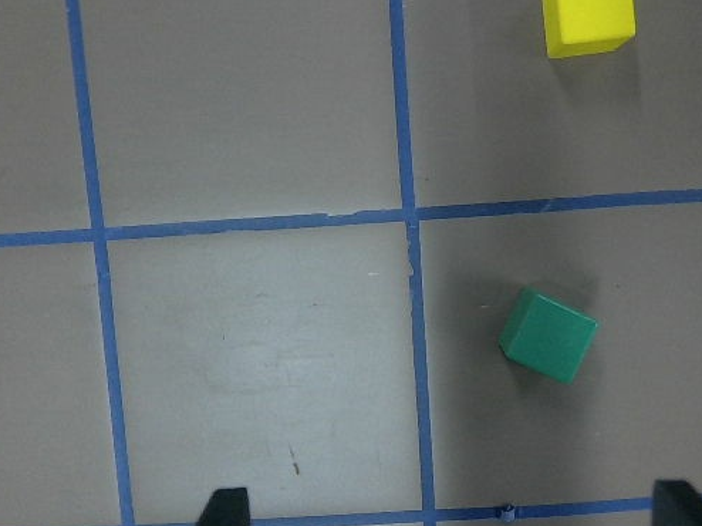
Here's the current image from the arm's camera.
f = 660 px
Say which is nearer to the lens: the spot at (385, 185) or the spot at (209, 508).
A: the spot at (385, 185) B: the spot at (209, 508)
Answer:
B: the spot at (209, 508)
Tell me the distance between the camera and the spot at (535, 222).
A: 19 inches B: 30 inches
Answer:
A: 19 inches
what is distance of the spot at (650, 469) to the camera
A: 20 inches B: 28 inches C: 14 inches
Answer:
A: 20 inches
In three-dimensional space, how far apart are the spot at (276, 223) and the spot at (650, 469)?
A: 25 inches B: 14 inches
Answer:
B: 14 inches
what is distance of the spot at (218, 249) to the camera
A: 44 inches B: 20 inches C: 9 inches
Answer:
B: 20 inches
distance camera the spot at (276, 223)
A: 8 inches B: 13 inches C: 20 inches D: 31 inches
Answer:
C: 20 inches
